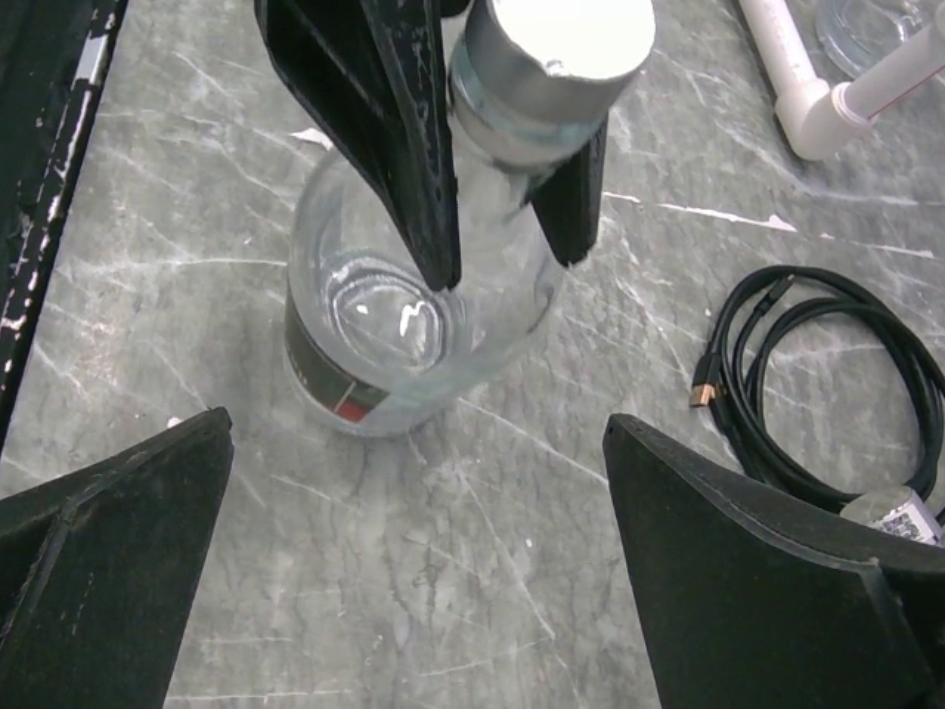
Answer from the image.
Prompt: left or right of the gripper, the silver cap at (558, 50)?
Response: Relative to the gripper, the silver cap at (558, 50) is on the right.

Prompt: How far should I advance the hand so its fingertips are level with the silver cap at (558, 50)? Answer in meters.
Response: Moving straight along its axis, the tool tip reaches the level of the silver cap at (558, 50) after 0.026 meters.

